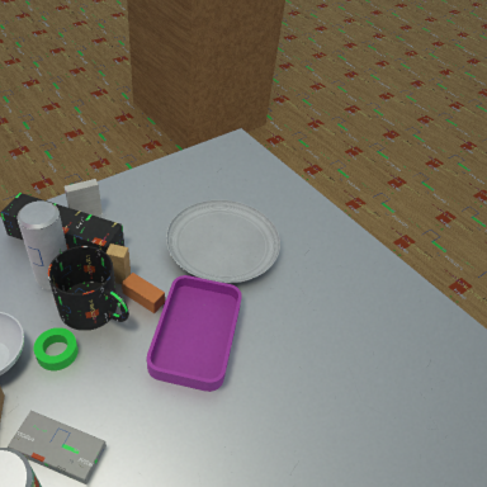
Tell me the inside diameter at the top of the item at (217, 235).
Around 18.0 centimetres.
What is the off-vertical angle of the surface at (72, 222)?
Around 90°.
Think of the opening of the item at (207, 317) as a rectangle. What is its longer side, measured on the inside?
Around 15.1 centimetres.
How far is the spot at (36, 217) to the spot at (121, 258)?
Around 12.7 centimetres.
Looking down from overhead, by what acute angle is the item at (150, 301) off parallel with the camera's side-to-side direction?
Around 33°.
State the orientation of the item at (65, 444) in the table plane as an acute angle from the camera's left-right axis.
Around 18°.
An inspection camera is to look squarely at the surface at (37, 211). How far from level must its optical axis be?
Around 90°.
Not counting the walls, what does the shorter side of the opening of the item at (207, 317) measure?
Around 9.3 centimetres.
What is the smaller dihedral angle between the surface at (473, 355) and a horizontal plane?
Around 0°.
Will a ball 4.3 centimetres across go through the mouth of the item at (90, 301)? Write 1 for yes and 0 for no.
1
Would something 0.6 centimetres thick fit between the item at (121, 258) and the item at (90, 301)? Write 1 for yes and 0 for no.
1
